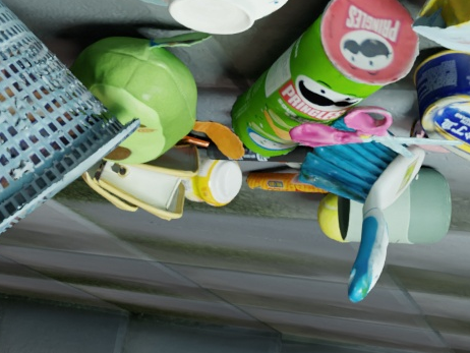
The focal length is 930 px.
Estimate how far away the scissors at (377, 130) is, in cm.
71.5
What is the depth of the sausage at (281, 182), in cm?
109.5
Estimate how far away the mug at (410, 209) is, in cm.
101.7
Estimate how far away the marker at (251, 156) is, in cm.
94.6
